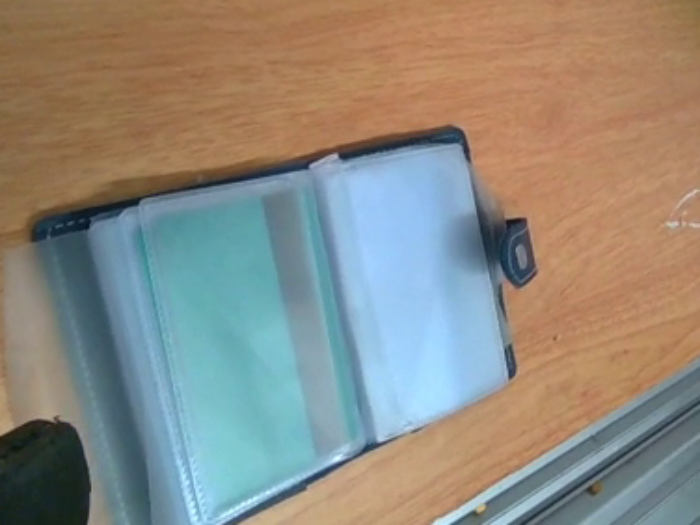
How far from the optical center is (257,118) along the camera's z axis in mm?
238

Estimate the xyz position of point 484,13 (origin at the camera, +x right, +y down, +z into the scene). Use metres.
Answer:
(0.056, -0.103, 0.292)

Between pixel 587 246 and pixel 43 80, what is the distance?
232 millimetres

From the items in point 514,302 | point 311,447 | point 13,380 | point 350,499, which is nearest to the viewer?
point 13,380

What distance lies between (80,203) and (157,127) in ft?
0.103

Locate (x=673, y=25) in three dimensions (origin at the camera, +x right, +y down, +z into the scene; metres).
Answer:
(0.173, -0.127, 0.366)

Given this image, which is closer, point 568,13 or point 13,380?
point 13,380

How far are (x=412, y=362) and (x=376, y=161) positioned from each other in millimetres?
71

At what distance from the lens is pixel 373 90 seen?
26.3cm

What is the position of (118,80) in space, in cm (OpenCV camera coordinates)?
(-6.7, -5.3, 21.4)

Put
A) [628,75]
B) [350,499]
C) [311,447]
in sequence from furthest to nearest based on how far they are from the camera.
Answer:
[628,75] > [350,499] > [311,447]

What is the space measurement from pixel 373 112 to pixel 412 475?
0.134m

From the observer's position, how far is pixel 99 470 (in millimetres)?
205

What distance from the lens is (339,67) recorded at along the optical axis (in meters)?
0.255

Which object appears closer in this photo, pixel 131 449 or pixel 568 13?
pixel 131 449

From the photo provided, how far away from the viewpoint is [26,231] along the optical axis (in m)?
0.203

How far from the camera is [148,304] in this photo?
206mm

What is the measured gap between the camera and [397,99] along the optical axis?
26.8 centimetres

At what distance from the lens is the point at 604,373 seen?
33.3 centimetres

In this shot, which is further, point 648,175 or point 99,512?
point 648,175

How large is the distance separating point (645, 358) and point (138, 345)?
0.821 ft

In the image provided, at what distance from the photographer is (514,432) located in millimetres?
302

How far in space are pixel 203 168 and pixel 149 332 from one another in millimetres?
54
